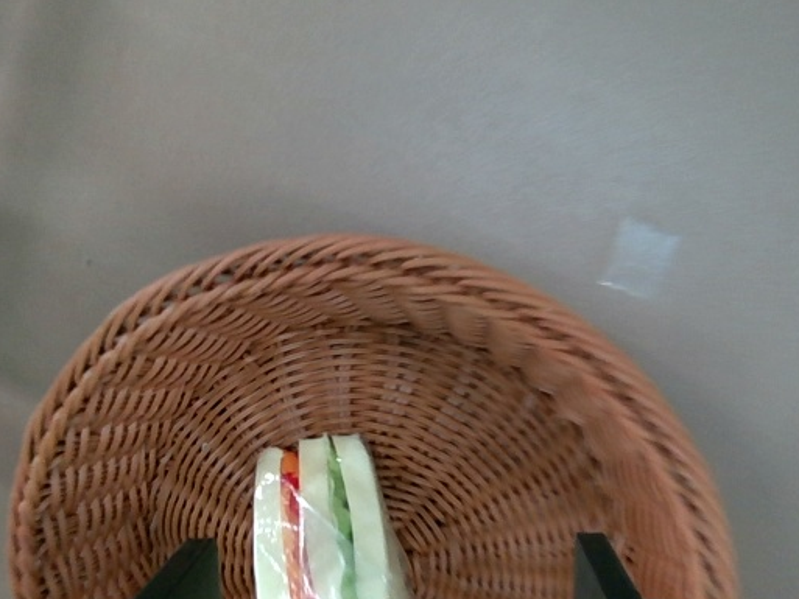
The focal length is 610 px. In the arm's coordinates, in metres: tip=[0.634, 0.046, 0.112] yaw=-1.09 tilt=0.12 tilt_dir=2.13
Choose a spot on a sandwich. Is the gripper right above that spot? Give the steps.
Sandwich: pixel (330, 581)
Spot straight below the gripper: (435, 401)
Error right in the image ~ -0.033 m
Error up in the image ~ -0.050 m
Image right, in the arm's axes = (cos(yaw), sin(yaw)) = (cos(-1.09), sin(-1.09)) = (0.462, -0.887)
Image up, in the arm's axes = (-sin(yaw), cos(yaw)) = (0.887, 0.462)
Move = error right * image right + error up * image up = -0.033 * (0.462, -0.887) + (-0.050) * (0.887, 0.462) = (-0.060, 0.006) m
Goal = tip + move = (0.634, 0.046) + (-0.060, 0.006) = (0.574, 0.052) m
Distance to move = sqrt((-0.060)**2 + 0.006**2) = 0.060 m
Lined up (within 0.02 m)? 0.060 >= 0.02, so no
